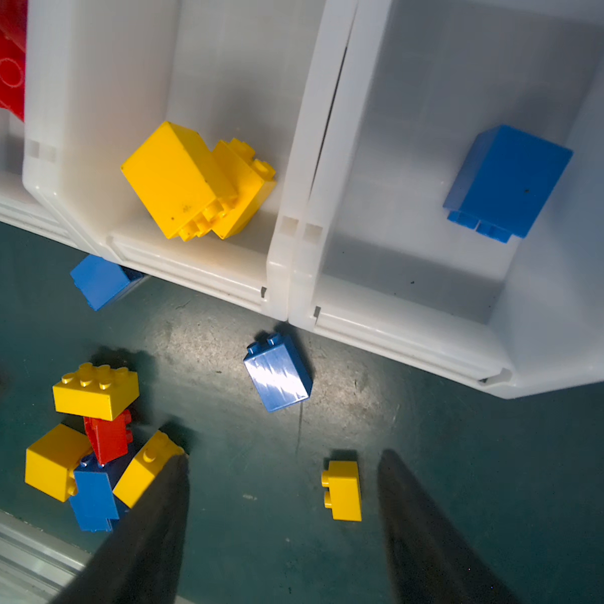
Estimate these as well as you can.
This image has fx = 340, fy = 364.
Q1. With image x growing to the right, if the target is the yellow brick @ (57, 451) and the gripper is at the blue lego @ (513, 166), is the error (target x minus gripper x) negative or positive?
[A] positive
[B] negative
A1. [B] negative

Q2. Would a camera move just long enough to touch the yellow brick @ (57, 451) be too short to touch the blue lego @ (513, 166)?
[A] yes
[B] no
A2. [B] no

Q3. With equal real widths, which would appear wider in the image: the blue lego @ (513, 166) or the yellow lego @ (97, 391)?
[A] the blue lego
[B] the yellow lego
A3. [A] the blue lego

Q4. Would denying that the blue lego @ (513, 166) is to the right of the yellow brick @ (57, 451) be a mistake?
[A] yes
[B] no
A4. [A] yes

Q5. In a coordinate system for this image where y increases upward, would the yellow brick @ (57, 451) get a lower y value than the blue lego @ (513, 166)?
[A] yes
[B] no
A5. [A] yes

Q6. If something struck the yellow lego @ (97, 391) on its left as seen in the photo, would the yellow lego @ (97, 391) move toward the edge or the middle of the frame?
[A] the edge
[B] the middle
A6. [B] the middle

